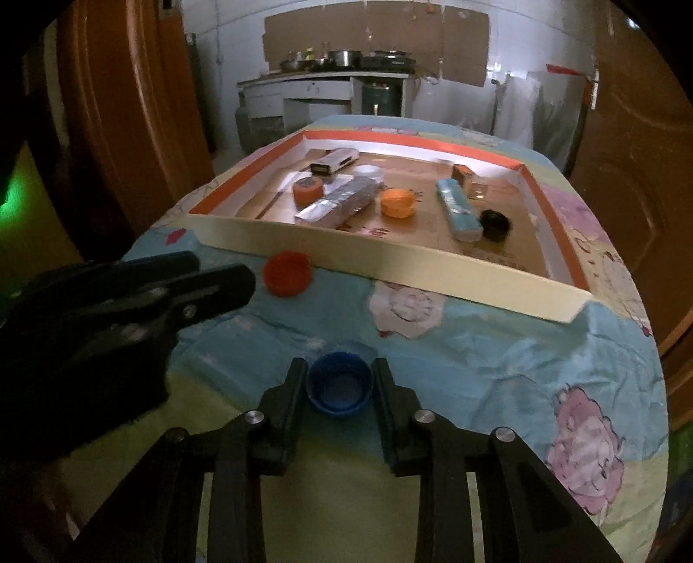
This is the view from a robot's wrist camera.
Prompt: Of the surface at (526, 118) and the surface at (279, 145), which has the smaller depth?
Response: Of the surface at (526, 118) and the surface at (279, 145), the one in front from the camera's view is the surface at (279, 145).

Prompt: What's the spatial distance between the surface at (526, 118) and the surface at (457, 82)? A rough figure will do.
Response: The real-world distance between the surface at (526, 118) and the surface at (457, 82) is approximately 81 centimeters.

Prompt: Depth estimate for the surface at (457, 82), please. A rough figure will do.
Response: The surface at (457, 82) appears at a camera distance of 133 centimeters.

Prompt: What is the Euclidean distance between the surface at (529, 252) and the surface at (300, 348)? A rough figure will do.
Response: The 3D distance between the surface at (529, 252) and the surface at (300, 348) comes to 20 centimeters.

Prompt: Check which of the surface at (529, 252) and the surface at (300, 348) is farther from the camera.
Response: Of the surface at (529, 252) and the surface at (300, 348), the one with the larger depth is the surface at (529, 252).

